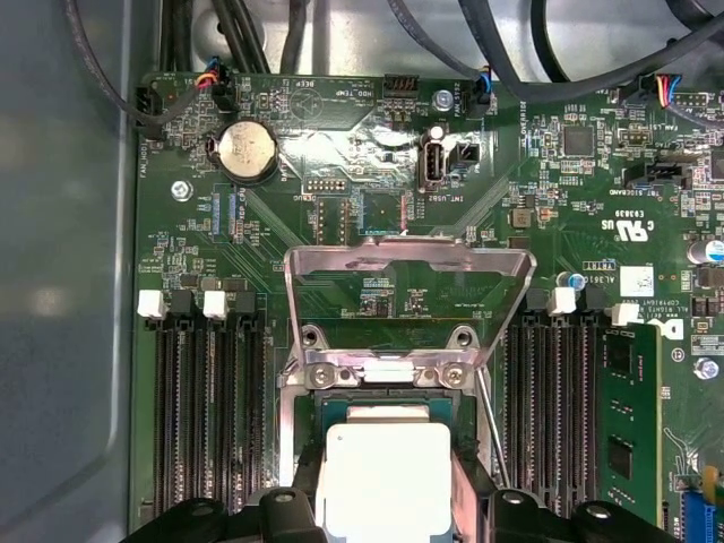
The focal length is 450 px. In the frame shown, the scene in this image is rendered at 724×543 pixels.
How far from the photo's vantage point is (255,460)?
158 mm

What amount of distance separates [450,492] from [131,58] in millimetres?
187

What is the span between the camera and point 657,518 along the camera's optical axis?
0.435 feet

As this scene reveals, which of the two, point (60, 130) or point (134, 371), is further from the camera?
point (134, 371)

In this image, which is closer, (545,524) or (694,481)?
(545,524)

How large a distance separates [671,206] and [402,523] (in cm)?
15.3

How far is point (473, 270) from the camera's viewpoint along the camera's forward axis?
16.5 cm

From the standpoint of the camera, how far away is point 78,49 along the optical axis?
0.13 metres

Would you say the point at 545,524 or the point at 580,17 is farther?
the point at 580,17

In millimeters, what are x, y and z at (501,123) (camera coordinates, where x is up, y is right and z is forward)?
(58, 53, 168)

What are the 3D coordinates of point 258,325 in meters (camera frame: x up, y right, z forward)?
(-0.017, -0.036, 0.158)

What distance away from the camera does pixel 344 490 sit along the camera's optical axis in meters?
0.15

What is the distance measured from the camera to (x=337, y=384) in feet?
0.51

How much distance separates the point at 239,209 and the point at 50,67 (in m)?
0.07

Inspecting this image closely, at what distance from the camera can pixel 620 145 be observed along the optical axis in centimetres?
16.9

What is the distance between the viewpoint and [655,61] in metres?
0.16

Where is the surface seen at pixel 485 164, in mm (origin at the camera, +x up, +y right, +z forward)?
(42, 47, 167)

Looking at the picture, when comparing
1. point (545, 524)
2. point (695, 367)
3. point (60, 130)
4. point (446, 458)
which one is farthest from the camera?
point (695, 367)

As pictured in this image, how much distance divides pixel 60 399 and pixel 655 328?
173 millimetres

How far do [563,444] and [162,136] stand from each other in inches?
7.21

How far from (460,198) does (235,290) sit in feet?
0.29

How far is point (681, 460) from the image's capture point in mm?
167

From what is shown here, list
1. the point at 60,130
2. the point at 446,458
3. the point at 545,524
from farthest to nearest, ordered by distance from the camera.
the point at 446,458, the point at 60,130, the point at 545,524
